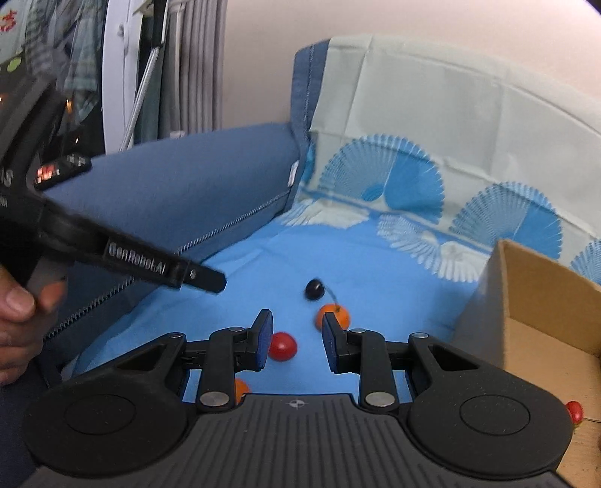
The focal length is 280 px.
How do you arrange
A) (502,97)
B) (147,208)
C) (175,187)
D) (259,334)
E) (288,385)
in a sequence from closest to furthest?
(259,334)
(288,385)
(147,208)
(175,187)
(502,97)

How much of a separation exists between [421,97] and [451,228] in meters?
0.273

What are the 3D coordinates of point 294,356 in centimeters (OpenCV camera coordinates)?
(-0.3, 11.3, 28.7)

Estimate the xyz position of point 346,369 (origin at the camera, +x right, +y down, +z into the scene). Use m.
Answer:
(0.018, 0.043, 0.095)

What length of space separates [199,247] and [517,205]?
588mm

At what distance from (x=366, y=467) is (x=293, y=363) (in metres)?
0.256

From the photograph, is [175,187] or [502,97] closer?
[175,187]

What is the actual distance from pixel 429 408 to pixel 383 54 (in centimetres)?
63.9

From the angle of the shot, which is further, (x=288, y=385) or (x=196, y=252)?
(x=196, y=252)

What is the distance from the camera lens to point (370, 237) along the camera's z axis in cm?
50.2

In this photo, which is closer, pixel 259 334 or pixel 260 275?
pixel 259 334

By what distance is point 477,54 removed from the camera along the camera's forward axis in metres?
0.378

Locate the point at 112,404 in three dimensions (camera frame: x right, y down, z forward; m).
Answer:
(-0.042, 0.035, 0.047)

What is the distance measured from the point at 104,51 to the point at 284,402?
3.815 ft

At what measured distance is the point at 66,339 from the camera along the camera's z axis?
219mm

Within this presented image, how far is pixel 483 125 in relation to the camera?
0.418 meters

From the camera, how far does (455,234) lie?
50.3 cm

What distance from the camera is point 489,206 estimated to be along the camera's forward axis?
1.482 ft

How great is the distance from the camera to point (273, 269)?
0.414 metres

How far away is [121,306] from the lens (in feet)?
0.975

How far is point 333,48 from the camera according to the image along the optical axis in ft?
1.703

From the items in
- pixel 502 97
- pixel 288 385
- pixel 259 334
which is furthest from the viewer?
pixel 502 97

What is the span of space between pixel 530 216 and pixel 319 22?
2.463 feet
